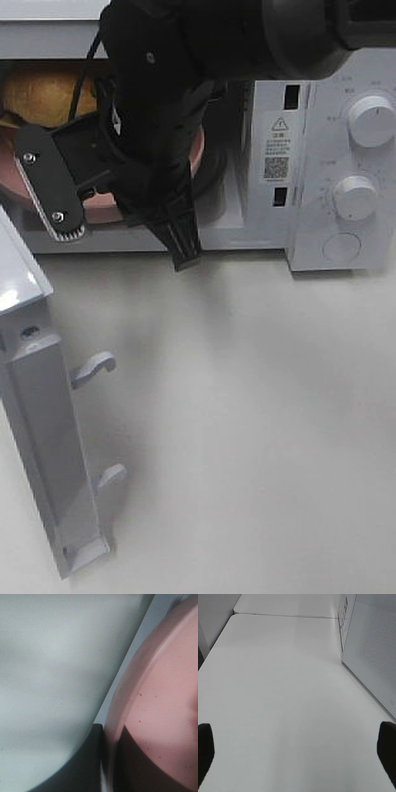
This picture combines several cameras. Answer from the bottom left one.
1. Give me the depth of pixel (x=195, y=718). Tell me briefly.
In this image, the depth of pixel (x=195, y=718) is roughly 5.7 inches.
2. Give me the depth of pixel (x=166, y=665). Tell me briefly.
In this image, the depth of pixel (x=166, y=665) is roughly 4.8 inches.
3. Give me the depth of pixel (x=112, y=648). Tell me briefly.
In this image, the depth of pixel (x=112, y=648) is roughly 9.1 inches.
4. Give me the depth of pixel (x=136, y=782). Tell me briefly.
In this image, the depth of pixel (x=136, y=782) is roughly 2.6 inches.
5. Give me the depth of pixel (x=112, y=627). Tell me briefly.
In this image, the depth of pixel (x=112, y=627) is roughly 8.7 inches.
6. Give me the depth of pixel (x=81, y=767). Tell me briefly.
In this image, the depth of pixel (x=81, y=767) is roughly 3.0 inches.
